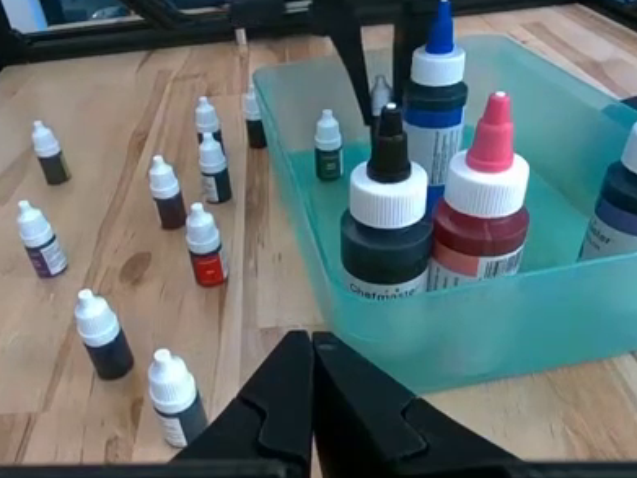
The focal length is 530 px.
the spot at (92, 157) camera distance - 16.9 inches
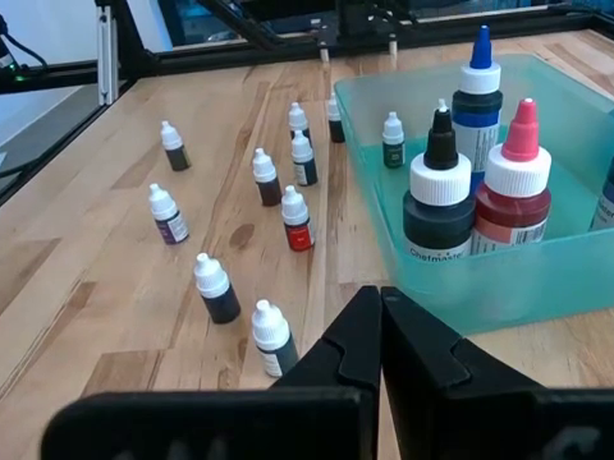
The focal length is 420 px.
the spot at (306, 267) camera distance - 11.2 inches
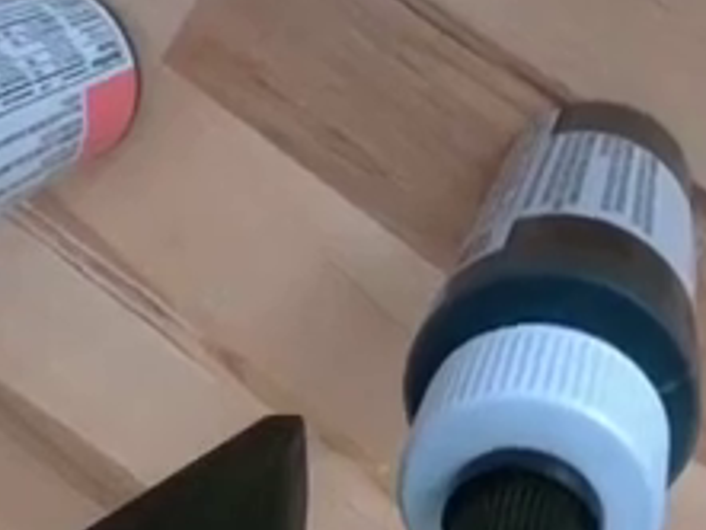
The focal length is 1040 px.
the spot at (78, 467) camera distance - 9.6 inches
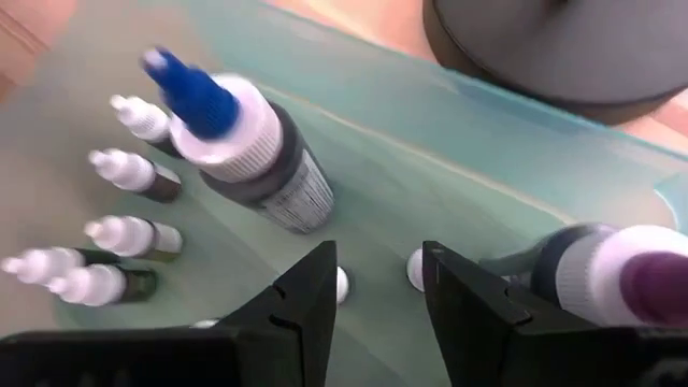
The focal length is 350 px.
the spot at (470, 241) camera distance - 6.7 inches
